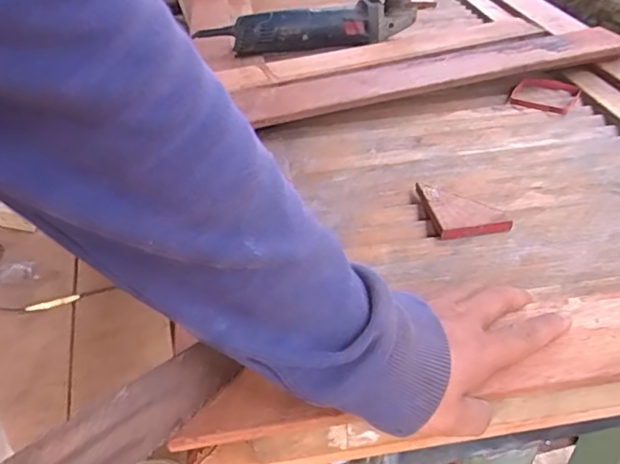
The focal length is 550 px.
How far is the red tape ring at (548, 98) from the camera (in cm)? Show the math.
Edges: (512, 88), (576, 101)
Real size: about 8.0 cm
Size in pixels = sqrt((576 - 512)^2 + (101 - 88)^2) = 65 px
Depth = focal length * real size / size in pixels = 550 * 8.0 / 65 = 67.7 cm
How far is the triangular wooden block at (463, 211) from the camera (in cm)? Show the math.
Edges: (415, 190), (512, 225)
Real size: about 9.5 cm
Size in pixels = sqrt((512 - 415)^2 + (225 - 190)^2) = 103 px
Depth = focal length * real size / size in pixels = 550 * 9.5 / 103 = 50.7 cm
